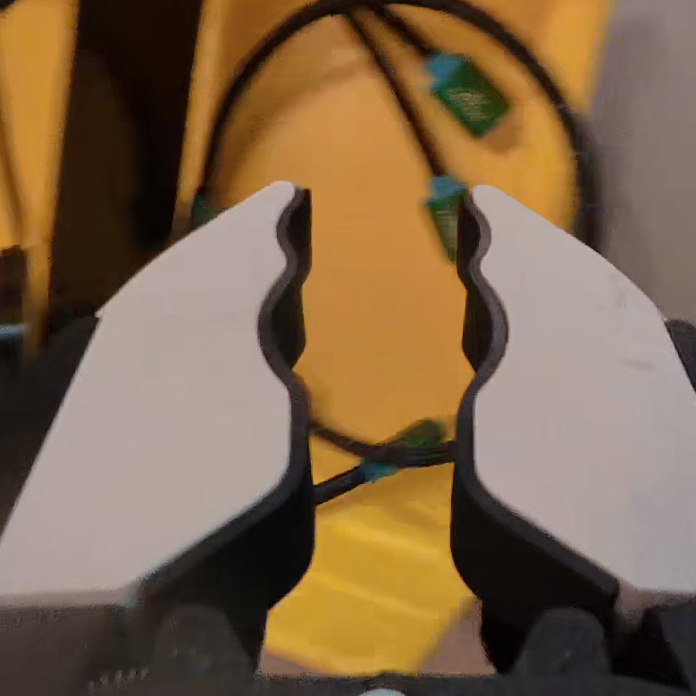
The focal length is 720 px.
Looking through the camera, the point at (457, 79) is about 23.2 cm away.
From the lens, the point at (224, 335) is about 9.3 cm away.
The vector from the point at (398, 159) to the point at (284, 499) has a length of 21.0 cm.
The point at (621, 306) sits 9.6 cm from the camera.
